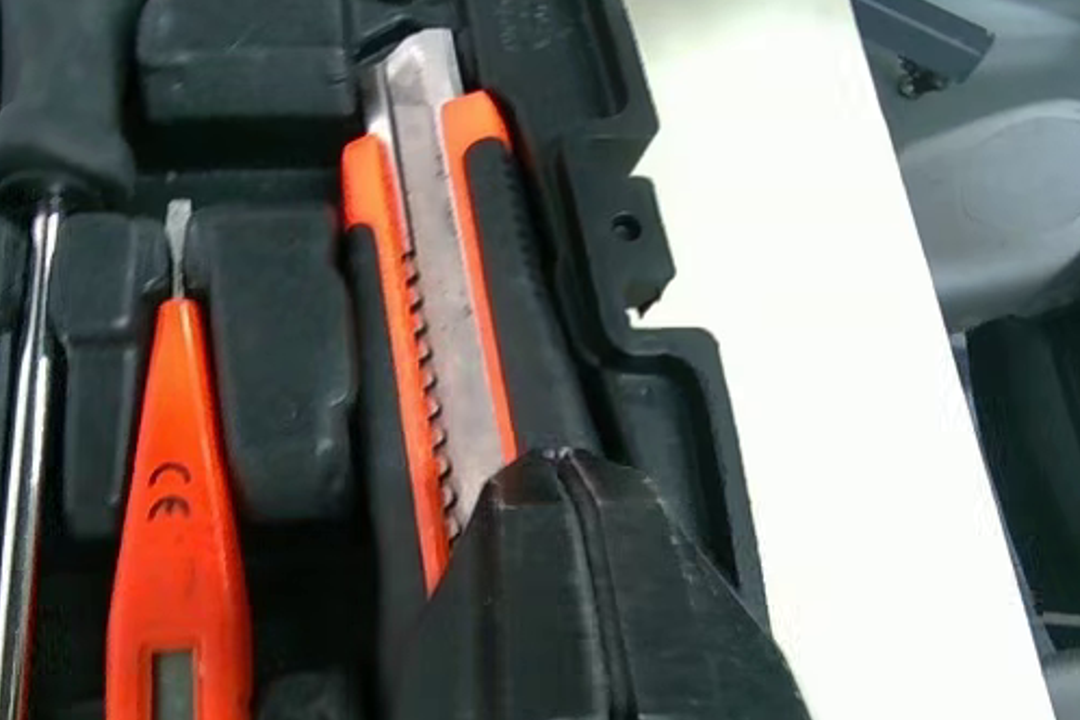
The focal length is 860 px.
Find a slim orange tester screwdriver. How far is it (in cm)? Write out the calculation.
Location: (170, 562)
Edge pixels: (111, 597), (248, 598)
Span in the image = sqrt((248 - 111)^2 + (598 - 597)^2) = 137 px
True span ≈ 1.7 cm
Distance = focal length * true span / span in the image = 860 * 1.7 / 137 = 10.7 cm
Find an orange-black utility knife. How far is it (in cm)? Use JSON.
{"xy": [445, 261], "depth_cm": 13.1}
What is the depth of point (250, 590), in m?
0.12
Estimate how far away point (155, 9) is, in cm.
14.0
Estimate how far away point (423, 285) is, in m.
0.13
